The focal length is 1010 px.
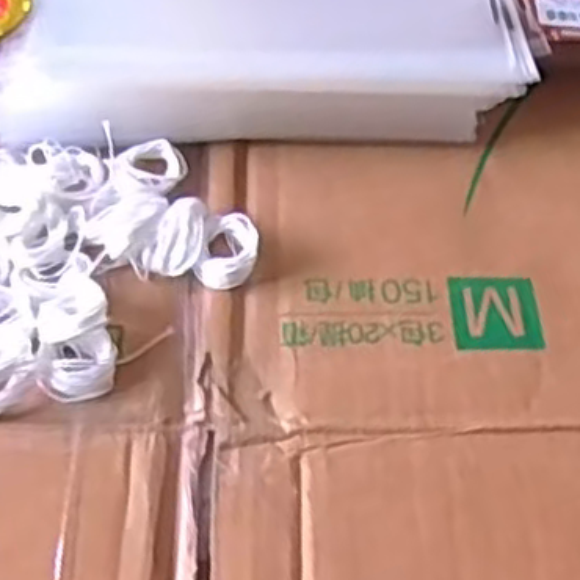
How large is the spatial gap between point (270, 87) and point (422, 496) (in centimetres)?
18.0

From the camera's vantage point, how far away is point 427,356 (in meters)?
0.38

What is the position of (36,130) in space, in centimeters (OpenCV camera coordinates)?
(-10.4, -6.5, 41.6)

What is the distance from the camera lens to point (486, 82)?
0.42m

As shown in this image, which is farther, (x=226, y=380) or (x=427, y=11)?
(x=427, y=11)

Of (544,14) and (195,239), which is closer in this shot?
(195,239)

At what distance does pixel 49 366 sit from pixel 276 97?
14.6cm

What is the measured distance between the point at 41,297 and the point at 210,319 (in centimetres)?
6.3

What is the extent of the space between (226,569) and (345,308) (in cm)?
10.7

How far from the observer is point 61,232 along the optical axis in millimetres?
396

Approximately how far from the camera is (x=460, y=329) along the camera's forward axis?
383mm

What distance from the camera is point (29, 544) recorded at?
33.5 centimetres

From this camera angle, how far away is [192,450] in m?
0.36

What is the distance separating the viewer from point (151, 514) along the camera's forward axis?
343 mm

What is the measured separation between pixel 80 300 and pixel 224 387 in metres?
0.06

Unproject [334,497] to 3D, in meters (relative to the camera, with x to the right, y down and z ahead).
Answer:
(0.015, 0.069, 0.345)

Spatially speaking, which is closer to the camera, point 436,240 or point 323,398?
point 323,398

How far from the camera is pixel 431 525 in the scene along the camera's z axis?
340 millimetres

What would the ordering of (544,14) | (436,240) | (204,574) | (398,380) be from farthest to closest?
(544,14), (436,240), (398,380), (204,574)

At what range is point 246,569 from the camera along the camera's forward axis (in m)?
0.33

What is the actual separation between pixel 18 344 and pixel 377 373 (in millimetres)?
129

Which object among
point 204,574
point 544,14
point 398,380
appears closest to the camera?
point 204,574

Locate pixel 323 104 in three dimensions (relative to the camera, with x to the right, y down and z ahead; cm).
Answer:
(1.4, -7.9, 42.5)
